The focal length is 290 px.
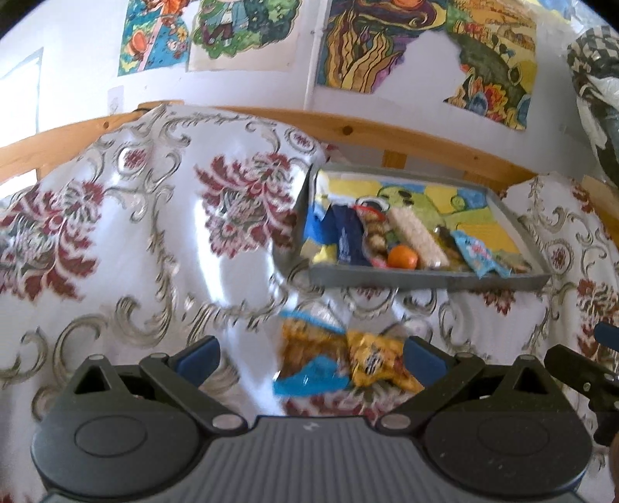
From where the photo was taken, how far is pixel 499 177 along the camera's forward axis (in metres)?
0.517

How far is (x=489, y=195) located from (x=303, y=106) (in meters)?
0.427

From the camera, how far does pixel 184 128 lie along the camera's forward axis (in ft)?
1.180

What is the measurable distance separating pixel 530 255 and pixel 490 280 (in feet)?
0.447

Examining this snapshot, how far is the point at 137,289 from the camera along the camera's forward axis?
0.805 feet

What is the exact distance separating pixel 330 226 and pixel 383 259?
0.089 metres

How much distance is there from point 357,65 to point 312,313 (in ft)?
1.744

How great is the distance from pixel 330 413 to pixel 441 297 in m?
0.188

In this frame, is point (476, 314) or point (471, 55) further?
point (471, 55)

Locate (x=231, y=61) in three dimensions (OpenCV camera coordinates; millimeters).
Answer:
(-183, -470, 506)

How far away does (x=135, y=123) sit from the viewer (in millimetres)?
370

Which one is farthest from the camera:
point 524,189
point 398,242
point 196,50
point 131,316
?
point 196,50

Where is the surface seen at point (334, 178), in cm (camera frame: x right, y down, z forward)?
(3.8, -15.3, 47.1)

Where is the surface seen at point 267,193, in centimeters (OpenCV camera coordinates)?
(-5.9, -9.8, 36.4)

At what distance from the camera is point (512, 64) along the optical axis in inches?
16.51

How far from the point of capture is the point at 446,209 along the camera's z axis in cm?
45.1

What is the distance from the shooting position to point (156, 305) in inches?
9.71

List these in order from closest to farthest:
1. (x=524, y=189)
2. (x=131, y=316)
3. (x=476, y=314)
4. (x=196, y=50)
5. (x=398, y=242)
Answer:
(x=131, y=316) < (x=476, y=314) < (x=398, y=242) < (x=524, y=189) < (x=196, y=50)

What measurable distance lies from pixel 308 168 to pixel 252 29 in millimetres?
393

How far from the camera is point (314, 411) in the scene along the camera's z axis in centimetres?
22.2

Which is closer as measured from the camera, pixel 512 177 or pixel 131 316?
pixel 131 316

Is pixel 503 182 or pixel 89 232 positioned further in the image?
pixel 503 182

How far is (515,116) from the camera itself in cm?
49.2
